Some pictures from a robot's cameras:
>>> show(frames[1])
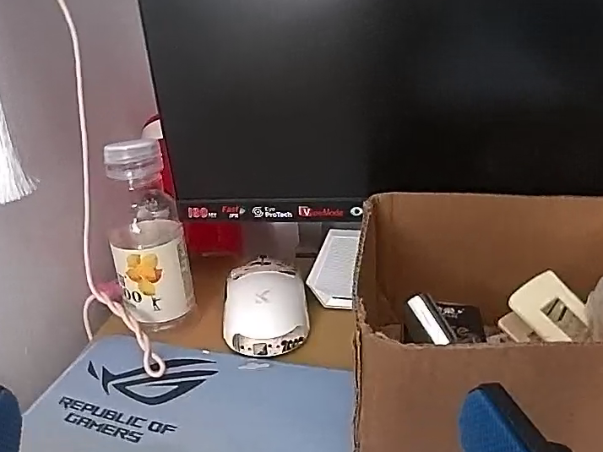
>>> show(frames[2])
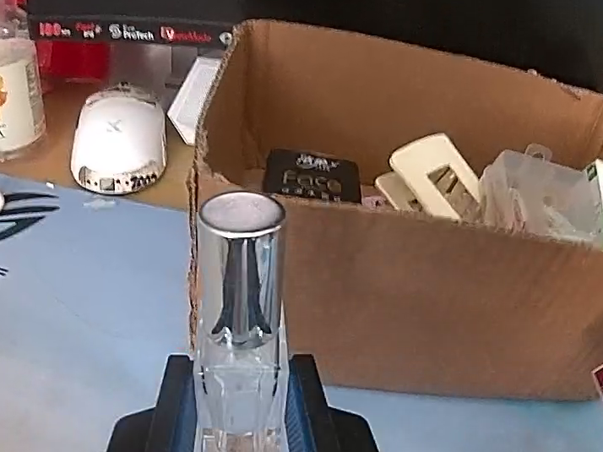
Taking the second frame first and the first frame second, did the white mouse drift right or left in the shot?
right
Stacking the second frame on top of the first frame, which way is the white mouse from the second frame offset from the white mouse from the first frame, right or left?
left
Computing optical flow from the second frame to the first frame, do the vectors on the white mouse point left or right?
right
